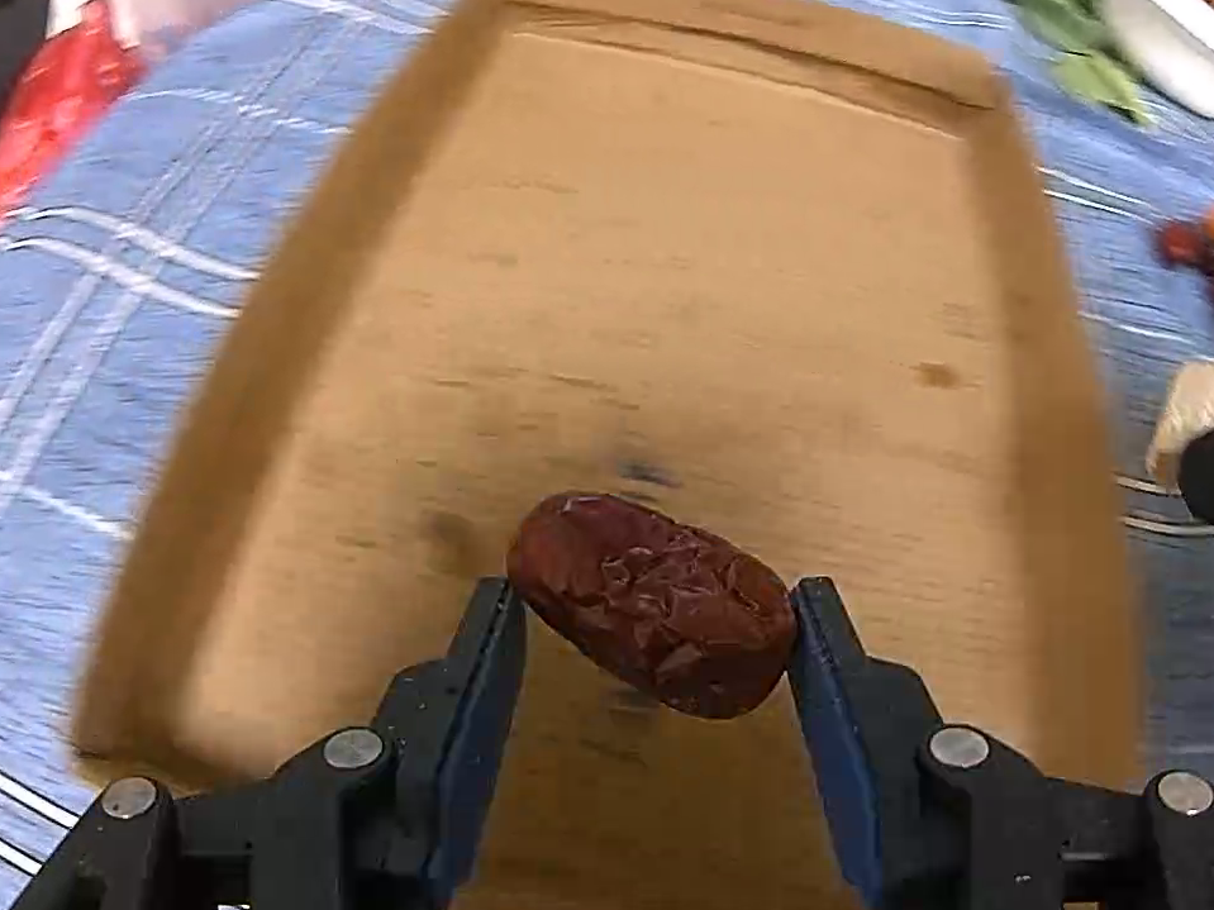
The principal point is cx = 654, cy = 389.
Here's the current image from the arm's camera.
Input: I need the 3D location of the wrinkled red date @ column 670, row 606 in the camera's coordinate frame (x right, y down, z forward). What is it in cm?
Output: [0.2, 2.9, 10.5]
